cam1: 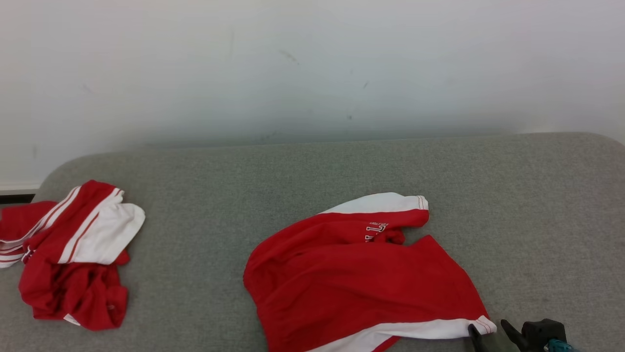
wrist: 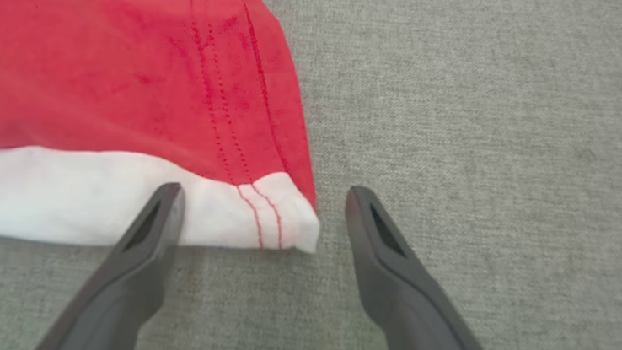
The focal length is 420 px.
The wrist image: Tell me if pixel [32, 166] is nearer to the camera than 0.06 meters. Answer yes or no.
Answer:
no
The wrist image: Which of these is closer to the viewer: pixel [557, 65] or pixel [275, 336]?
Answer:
pixel [275, 336]
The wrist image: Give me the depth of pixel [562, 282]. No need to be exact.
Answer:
0.13 meters
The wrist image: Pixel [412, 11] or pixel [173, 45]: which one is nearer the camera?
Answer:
pixel [173, 45]
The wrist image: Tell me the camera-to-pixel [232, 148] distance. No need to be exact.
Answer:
0.12 meters
